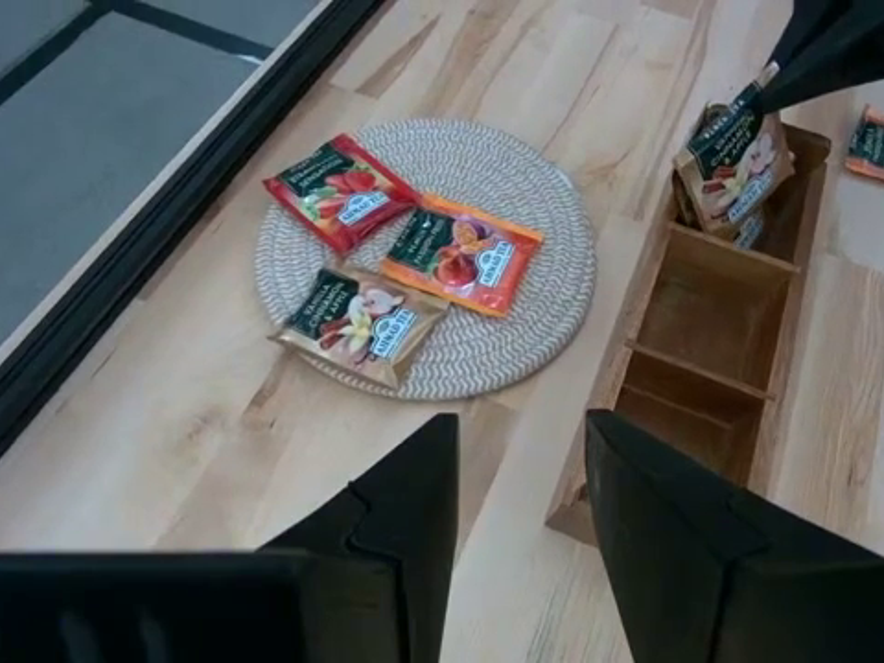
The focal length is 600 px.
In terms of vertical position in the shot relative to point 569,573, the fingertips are further up.
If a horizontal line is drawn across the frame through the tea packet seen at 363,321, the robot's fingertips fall below it.
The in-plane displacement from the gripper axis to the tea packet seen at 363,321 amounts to 6.8 cm to the left and 4.5 cm down.
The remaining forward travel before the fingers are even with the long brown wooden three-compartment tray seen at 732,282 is 22.1 cm.
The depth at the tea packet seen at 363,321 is 31.7 cm.
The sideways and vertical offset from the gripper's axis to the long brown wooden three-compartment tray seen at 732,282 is 13.2 cm to the right and 2.7 cm down.
